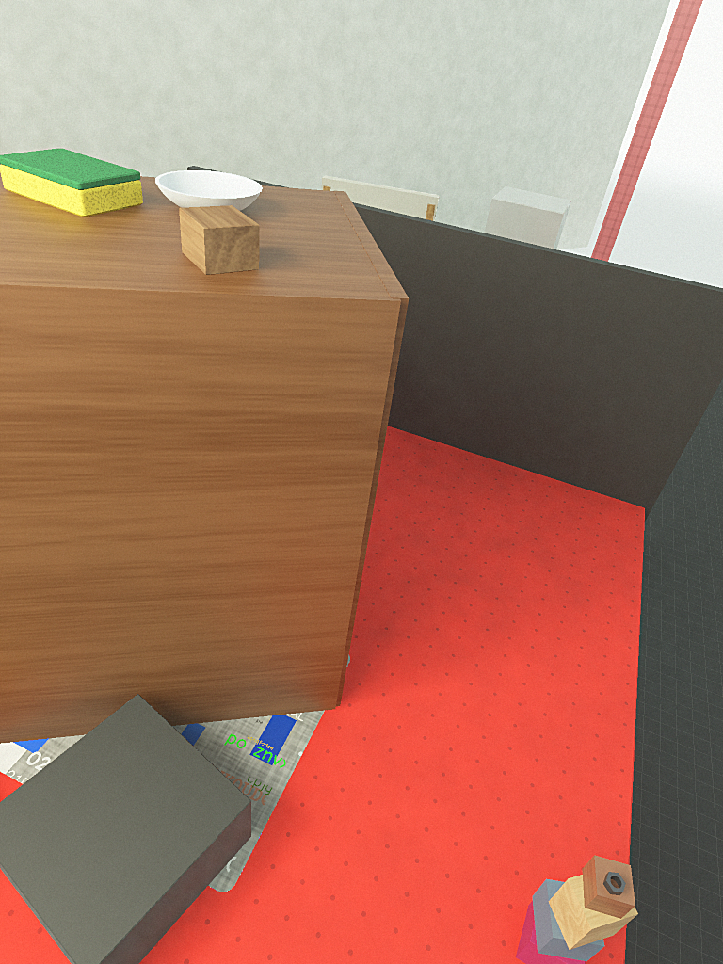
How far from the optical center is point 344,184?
2.164 metres

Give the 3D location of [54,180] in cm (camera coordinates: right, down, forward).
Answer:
(-23.5, -23.1, 46.7)

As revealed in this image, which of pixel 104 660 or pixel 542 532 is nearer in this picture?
pixel 104 660

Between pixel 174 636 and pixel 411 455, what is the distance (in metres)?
0.661

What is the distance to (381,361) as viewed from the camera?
0.441 meters

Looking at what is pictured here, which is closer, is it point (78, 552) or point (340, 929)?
point (78, 552)

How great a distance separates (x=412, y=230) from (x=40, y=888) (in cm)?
95.7

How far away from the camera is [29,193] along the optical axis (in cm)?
48.9

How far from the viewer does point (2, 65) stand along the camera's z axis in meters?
2.329

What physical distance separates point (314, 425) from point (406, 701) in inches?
16.90

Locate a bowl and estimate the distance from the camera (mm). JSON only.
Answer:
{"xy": [208, 188], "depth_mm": 547}

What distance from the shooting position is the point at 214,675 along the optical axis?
25.31 inches

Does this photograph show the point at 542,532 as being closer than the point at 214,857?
No

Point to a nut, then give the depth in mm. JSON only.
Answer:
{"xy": [618, 880], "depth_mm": 457}

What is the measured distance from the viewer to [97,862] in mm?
507

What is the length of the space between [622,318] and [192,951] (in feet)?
3.148

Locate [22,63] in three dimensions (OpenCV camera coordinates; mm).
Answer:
(-1311, -1617, 2357)

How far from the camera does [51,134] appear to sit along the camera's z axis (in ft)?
8.320

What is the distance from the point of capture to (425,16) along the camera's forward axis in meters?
3.128
